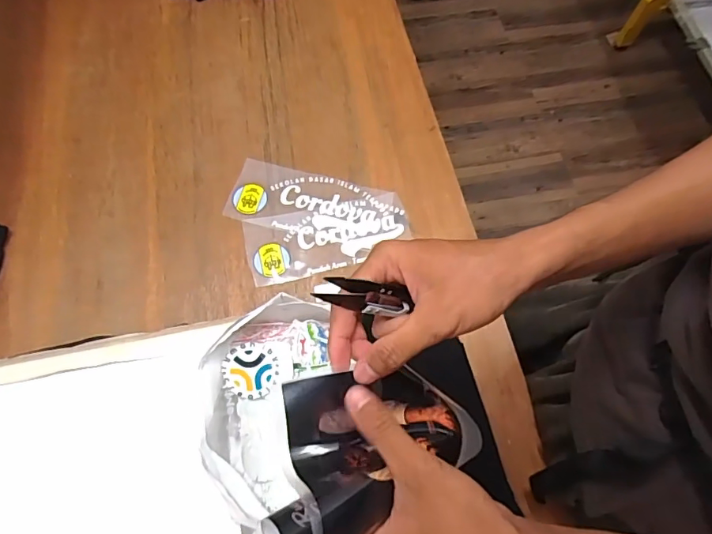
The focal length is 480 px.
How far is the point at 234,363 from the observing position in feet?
1.50

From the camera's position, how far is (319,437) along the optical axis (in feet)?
0.95

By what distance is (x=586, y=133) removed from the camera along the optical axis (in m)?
1.80

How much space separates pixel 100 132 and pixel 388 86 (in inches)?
19.22

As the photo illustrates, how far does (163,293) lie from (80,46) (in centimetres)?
48.4

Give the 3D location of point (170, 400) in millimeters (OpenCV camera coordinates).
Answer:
(-188, 135, 481)

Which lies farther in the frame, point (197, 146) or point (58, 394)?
point (197, 146)

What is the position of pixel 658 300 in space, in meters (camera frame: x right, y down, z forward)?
(0.265, 0.029, 0.416)

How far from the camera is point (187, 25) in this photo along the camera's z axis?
2.844ft

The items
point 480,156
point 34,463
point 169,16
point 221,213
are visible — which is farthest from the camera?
point 480,156

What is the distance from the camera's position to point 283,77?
0.83 m

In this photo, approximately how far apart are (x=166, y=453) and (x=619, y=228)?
1.470 feet

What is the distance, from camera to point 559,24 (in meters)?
2.06

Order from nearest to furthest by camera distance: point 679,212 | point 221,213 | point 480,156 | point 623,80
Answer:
point 679,212 < point 221,213 < point 480,156 < point 623,80

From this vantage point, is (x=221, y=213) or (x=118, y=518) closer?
(x=118, y=518)

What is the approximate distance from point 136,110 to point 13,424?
0.54 m

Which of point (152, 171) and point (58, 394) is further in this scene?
point (152, 171)

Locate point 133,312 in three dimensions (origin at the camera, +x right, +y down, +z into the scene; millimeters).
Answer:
(-311, 64, 667)

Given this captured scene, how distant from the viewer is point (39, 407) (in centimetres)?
45.8

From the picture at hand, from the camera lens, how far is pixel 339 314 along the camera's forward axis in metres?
0.31

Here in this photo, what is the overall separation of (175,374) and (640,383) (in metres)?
0.43

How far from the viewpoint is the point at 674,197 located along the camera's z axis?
321 millimetres

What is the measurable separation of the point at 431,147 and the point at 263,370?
501mm
